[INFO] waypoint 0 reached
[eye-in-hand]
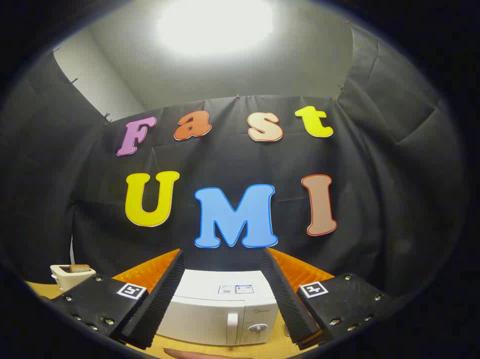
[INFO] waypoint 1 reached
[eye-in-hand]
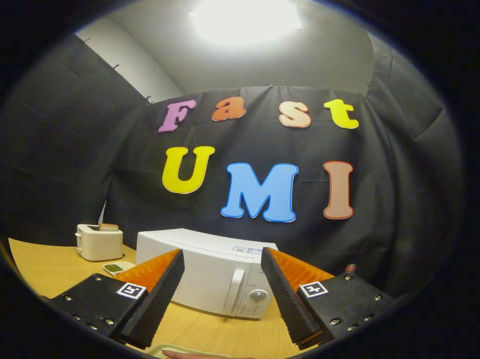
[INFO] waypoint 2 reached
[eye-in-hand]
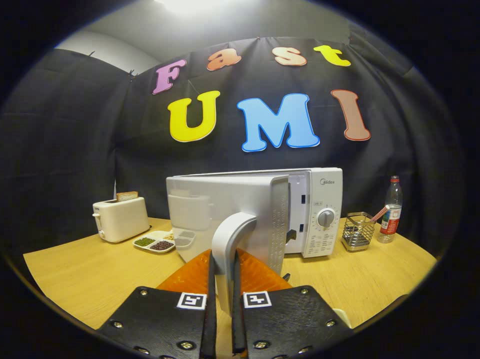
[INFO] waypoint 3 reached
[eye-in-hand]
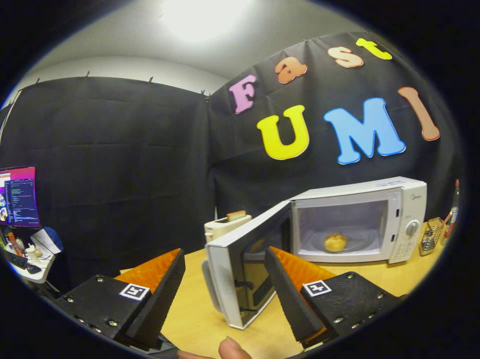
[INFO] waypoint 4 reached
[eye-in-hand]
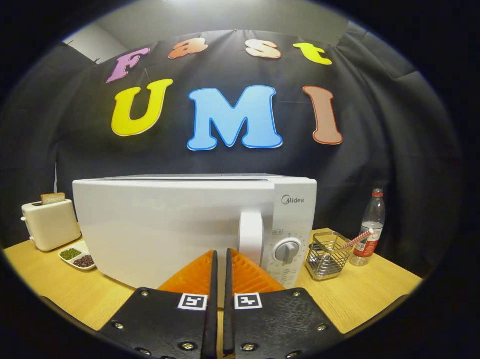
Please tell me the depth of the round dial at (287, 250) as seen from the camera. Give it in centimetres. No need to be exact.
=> 20 centimetres
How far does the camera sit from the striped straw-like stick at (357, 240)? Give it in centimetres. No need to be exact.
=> 24 centimetres
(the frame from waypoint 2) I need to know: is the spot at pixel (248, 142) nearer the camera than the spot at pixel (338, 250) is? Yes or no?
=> No
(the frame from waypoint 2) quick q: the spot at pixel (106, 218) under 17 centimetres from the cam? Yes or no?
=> No
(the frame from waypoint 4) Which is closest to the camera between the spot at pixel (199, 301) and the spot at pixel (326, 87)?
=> The spot at pixel (199, 301)
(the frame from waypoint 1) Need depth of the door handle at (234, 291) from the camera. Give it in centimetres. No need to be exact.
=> 28 centimetres
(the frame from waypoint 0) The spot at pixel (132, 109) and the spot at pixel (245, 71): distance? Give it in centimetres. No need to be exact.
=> 151 centimetres
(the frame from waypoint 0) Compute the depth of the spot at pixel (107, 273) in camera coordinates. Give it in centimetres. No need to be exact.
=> 49 centimetres
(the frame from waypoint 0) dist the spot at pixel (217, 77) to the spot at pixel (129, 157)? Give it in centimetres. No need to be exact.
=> 156 centimetres
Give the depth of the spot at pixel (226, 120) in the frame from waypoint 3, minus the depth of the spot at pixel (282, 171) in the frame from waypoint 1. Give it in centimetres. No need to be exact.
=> 37 centimetres
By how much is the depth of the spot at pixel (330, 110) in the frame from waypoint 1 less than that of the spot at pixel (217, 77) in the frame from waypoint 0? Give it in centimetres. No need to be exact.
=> 82 centimetres
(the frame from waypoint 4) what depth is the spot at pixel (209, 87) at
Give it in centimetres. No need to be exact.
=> 54 centimetres
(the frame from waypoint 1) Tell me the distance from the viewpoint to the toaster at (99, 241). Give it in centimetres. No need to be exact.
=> 42 centimetres
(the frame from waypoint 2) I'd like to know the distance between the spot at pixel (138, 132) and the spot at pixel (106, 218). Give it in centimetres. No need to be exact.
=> 66 centimetres
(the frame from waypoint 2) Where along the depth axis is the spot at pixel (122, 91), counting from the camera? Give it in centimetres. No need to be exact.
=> 78 centimetres
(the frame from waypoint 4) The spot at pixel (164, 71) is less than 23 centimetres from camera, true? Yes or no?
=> No
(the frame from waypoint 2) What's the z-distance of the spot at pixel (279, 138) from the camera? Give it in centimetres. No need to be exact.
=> 66 centimetres
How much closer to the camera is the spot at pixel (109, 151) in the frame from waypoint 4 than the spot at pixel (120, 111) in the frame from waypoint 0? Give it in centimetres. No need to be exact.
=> 84 centimetres
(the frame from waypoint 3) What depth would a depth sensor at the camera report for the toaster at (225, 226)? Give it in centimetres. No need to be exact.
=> 58 centimetres
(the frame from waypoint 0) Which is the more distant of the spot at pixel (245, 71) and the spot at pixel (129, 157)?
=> The spot at pixel (245, 71)
